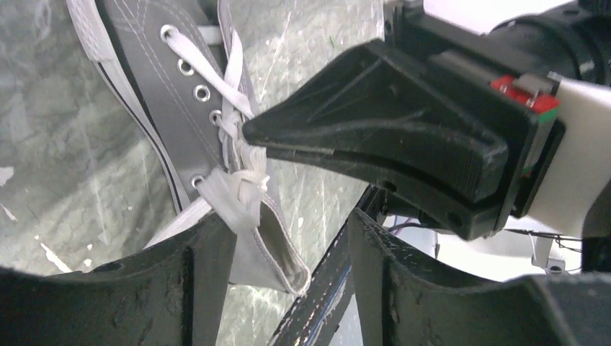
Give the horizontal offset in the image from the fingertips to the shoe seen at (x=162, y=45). Left by 0.064 m
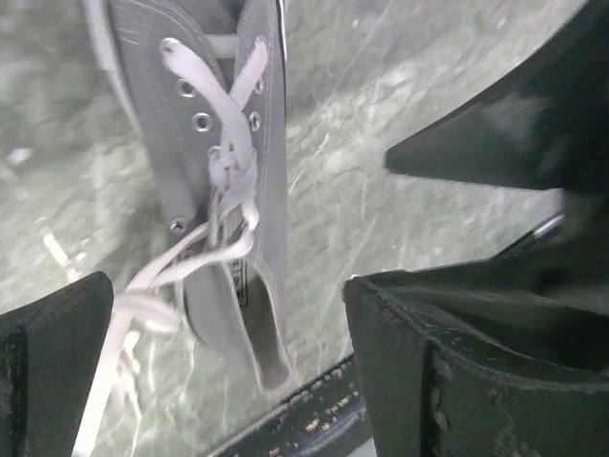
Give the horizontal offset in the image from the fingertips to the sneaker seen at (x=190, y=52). Left by 0.016 m
